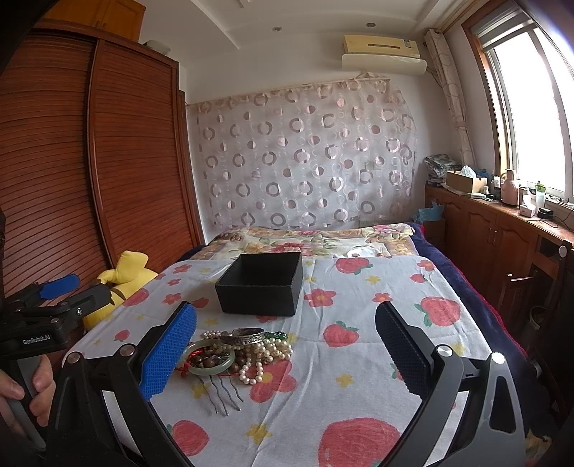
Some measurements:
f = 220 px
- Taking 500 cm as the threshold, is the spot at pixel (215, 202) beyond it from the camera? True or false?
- false
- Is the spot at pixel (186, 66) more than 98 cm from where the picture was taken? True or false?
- true
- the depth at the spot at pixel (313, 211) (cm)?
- approx. 223 cm
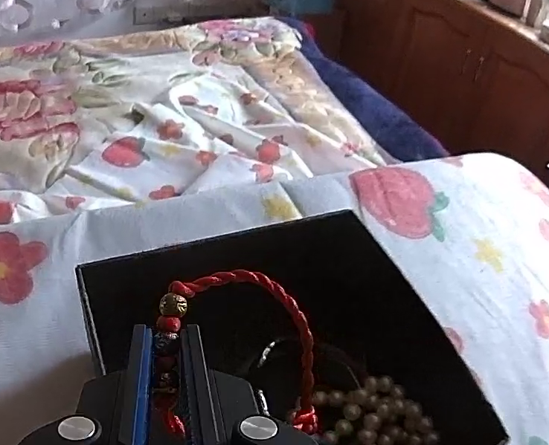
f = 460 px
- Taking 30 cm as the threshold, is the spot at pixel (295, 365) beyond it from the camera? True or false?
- false
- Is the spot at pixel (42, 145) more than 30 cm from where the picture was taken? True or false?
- true
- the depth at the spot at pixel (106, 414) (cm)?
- approx. 8 cm
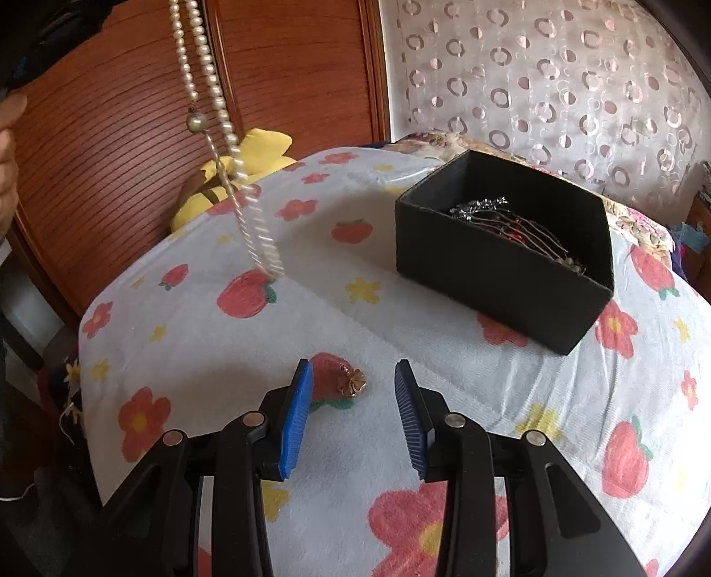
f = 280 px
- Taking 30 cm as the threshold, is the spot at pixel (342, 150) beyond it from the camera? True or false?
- true
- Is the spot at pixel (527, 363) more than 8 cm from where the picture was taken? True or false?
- true
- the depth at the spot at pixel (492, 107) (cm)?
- approx. 142 cm
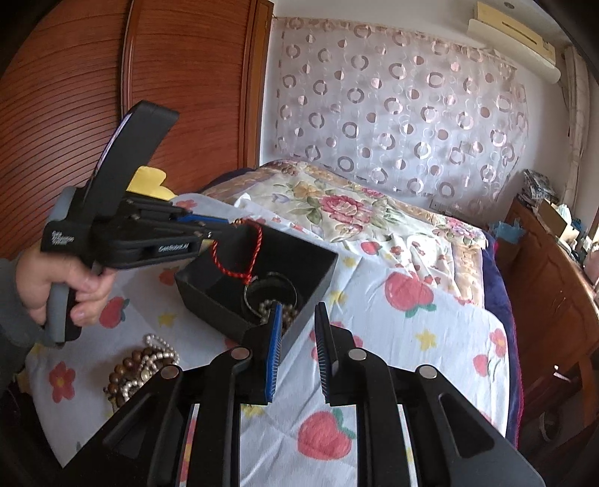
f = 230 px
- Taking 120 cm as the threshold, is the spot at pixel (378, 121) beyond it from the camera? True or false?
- true
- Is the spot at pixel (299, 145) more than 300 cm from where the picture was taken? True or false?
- false
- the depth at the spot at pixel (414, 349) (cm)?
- approx. 22 cm
